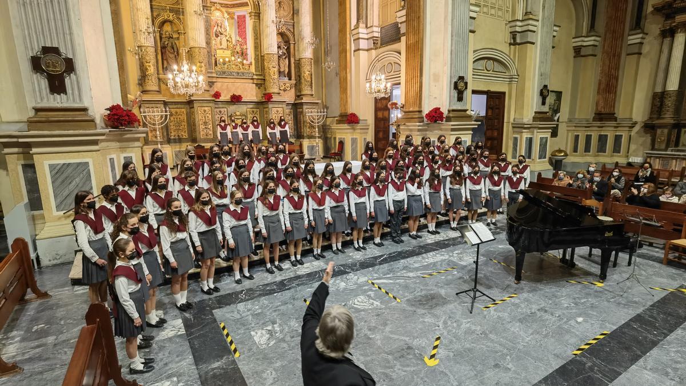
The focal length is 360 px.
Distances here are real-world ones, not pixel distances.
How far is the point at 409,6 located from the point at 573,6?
10361 millimetres

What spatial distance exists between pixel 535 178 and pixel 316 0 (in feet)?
45.7

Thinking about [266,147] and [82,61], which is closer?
[82,61]

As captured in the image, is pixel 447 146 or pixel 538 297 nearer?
pixel 538 297

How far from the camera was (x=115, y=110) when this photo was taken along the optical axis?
7.91m

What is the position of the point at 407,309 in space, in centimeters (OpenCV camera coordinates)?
(97, 174, 538)

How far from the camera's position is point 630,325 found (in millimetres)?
4957

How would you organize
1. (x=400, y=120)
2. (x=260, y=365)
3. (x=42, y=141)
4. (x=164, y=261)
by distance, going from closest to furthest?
(x=260, y=365)
(x=164, y=261)
(x=42, y=141)
(x=400, y=120)

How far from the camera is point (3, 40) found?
22.9 ft

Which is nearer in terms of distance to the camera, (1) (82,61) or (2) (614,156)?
(1) (82,61)

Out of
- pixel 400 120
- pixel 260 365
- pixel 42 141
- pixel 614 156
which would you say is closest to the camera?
pixel 260 365

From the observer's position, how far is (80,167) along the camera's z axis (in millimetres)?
7098

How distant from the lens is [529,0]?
1428cm

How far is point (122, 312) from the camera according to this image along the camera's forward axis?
3.80 metres

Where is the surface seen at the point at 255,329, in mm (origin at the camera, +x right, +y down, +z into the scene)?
(-1196, 1875, 4918)

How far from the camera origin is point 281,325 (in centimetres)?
499

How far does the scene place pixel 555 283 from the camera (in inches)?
245

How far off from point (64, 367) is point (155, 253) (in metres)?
1.56

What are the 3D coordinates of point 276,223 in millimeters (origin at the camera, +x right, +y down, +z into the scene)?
(-1226, 573, 6652)

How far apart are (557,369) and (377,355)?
2.06 meters

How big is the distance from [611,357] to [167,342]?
5.53m

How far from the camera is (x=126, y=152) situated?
8758mm

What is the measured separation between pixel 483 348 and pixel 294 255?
158 inches
